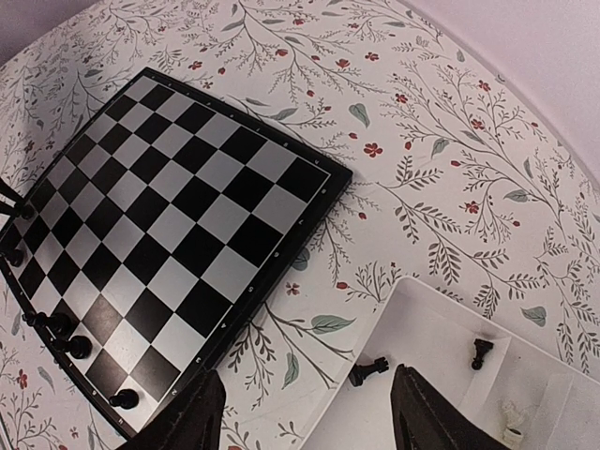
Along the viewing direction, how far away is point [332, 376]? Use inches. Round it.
8 inches.
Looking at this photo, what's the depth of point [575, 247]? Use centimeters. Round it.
25 centimeters.
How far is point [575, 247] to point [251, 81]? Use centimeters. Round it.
39 centimeters.
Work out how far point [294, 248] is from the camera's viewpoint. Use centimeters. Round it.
24 centimeters.
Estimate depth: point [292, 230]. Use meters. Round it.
0.24 meters.
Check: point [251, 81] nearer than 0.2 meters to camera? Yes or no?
No.
